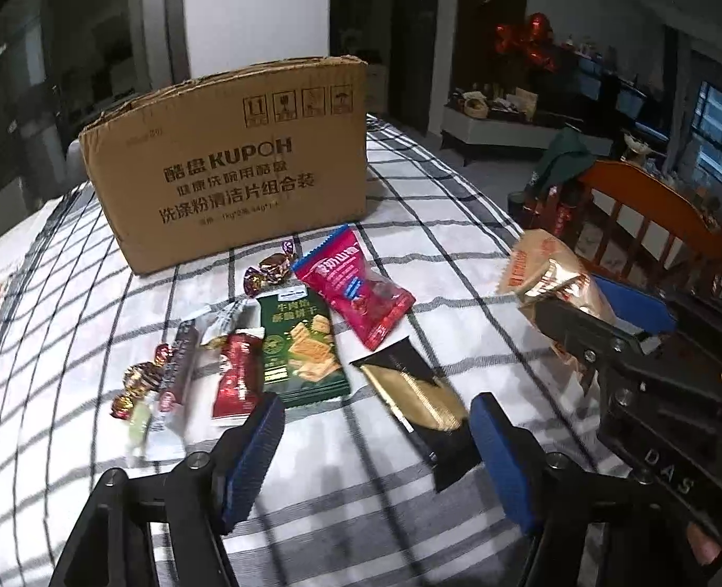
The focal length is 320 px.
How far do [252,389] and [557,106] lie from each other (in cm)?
330.1

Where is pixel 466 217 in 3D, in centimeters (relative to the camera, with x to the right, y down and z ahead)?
(10.9, -7.9, 31.6)

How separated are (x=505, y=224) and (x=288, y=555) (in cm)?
33.4

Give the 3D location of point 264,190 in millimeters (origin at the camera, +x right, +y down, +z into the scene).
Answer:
(-80, -85, 248)

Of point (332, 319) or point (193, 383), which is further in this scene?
point (332, 319)

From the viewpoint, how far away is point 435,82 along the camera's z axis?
87.91 inches

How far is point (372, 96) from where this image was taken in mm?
3063

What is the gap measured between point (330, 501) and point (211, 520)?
0.332ft

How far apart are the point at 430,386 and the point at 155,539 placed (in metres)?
0.185

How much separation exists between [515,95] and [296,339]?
108.65 inches

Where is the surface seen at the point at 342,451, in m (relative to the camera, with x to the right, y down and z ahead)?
(-0.011, 0.084, 0.157)

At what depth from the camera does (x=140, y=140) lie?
0.580 feet

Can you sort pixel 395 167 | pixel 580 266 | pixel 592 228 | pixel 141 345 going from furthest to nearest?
pixel 592 228 → pixel 395 167 → pixel 141 345 → pixel 580 266

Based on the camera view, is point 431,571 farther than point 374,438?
No

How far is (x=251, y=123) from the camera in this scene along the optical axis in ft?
0.671

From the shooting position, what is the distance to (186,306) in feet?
0.763

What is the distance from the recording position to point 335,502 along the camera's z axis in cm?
13.7

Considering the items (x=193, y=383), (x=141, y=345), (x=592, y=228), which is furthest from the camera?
(x=592, y=228)

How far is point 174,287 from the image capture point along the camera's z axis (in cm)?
24.9

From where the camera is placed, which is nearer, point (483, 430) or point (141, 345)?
point (483, 430)

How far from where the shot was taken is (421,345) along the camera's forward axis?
205mm

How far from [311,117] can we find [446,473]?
251 mm

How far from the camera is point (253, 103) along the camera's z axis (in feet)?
0.636
